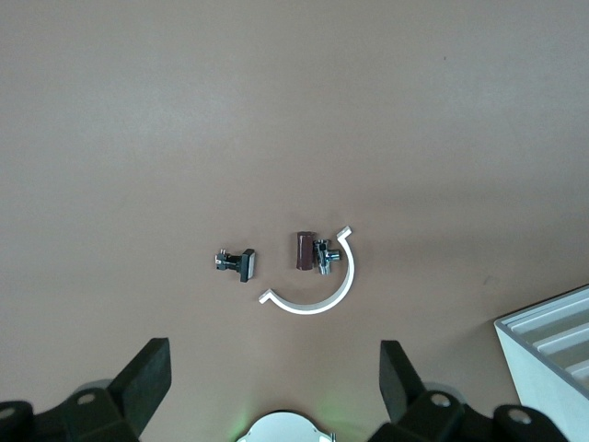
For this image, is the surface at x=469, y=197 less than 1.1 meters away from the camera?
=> yes
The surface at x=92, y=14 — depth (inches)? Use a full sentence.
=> The z-distance from the camera to the surface at x=92, y=14 is 21.1 inches.
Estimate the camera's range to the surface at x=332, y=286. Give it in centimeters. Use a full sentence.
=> The surface at x=332, y=286 has a depth from the camera of 63.2 centimeters.
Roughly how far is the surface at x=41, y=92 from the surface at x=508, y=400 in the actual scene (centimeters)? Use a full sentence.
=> The real-world distance between the surface at x=41, y=92 and the surface at x=508, y=400 is approximately 99.1 centimeters.
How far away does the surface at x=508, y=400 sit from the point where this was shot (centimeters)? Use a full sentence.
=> The range from the camera to the surface at x=508, y=400 is 68.7 centimeters.
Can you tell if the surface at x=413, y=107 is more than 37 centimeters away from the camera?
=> yes
